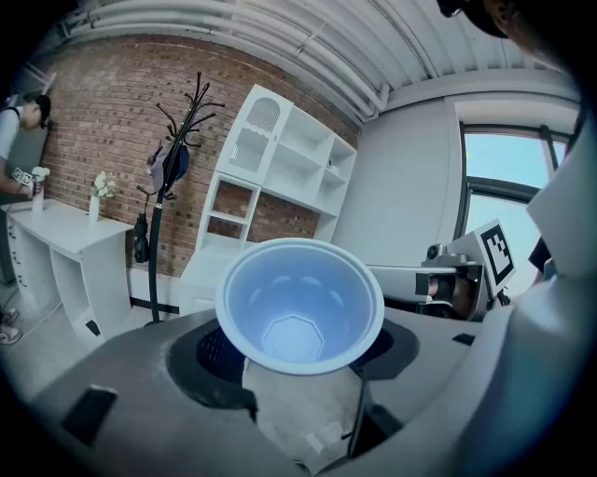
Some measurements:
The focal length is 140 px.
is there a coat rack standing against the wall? yes, there is
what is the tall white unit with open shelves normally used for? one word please storage
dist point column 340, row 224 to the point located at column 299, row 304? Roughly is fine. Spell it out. One hundred forty-six centimetres
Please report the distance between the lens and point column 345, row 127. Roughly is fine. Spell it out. One hundred forty-two centimetres
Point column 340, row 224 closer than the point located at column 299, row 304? No
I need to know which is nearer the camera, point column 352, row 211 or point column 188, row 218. Point column 188, row 218
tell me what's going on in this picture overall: a fisheye view of a room shows a light blue bowl-like container front and center, right by the gripper. behind it are a brick wall, white furniture and a black stand with hooks, with a window on the right. a person in a cap is standing at the left by a white counter.
